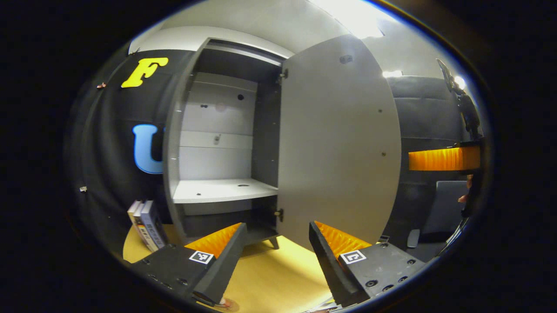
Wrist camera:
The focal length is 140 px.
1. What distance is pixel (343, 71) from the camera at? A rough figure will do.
roughly 0.25 m
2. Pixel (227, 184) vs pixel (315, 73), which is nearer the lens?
pixel (315, 73)
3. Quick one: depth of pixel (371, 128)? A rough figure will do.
roughly 0.22 m
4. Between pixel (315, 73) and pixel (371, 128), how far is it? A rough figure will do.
roughly 0.25 m
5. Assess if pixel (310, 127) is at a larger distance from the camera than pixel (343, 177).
yes
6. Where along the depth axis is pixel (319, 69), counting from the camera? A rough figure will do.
roughly 0.32 m
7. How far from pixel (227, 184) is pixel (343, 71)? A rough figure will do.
roughly 0.58 m
